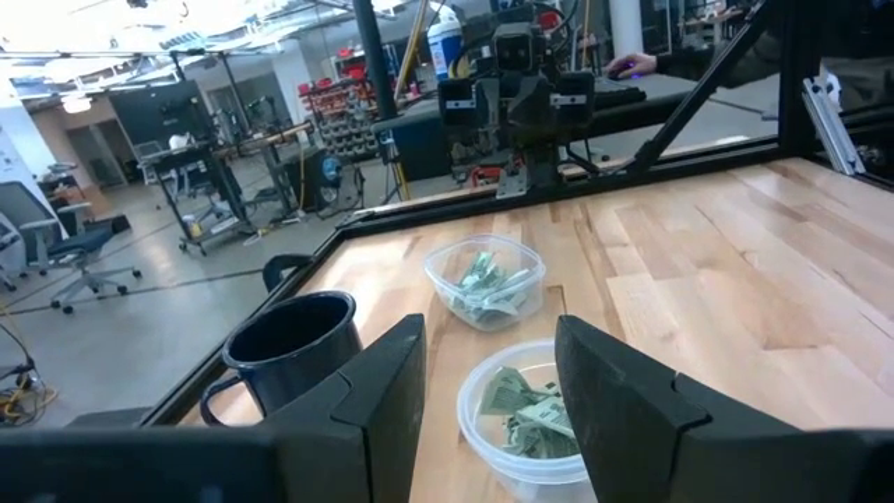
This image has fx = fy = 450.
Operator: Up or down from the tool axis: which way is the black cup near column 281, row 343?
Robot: down
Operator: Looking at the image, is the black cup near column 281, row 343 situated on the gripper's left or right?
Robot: left
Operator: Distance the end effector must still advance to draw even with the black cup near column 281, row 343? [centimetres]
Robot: 18.5
